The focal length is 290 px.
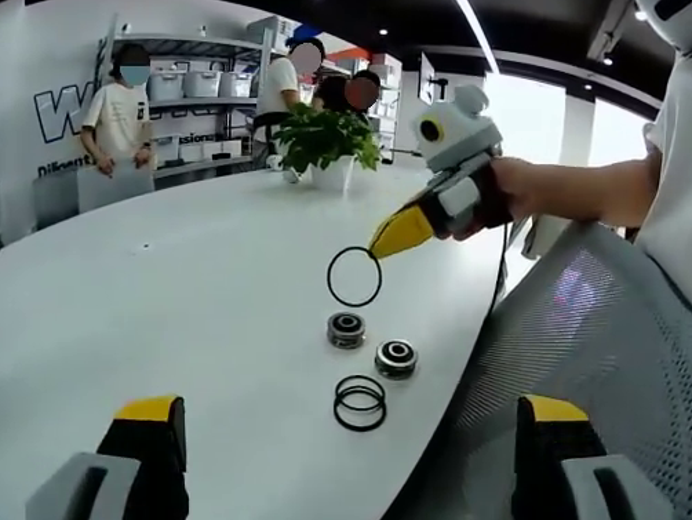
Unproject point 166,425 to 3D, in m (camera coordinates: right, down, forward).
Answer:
(-0.062, 0.055, 0.073)

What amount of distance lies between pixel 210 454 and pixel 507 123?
6044 mm

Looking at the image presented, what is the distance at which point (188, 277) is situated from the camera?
15.74 inches

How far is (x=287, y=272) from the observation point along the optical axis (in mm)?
440

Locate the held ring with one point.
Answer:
[354,276]

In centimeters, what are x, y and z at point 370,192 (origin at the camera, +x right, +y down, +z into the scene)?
(8.4, -23.9, 100.7)

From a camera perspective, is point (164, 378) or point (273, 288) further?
point (273, 288)

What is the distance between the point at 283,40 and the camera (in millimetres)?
2273

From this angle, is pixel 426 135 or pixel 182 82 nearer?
pixel 426 135

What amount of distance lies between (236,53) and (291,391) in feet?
10.17

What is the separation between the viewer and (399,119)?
17.866ft

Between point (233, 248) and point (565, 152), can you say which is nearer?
point (233, 248)

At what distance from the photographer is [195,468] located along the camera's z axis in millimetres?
153

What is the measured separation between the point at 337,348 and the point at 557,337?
0.738 feet

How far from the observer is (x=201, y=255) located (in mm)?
470

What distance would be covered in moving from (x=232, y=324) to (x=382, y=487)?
238 mm

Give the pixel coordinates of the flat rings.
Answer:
(360, 403)

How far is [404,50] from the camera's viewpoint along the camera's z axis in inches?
174.31

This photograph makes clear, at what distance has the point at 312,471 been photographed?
0.553 ft
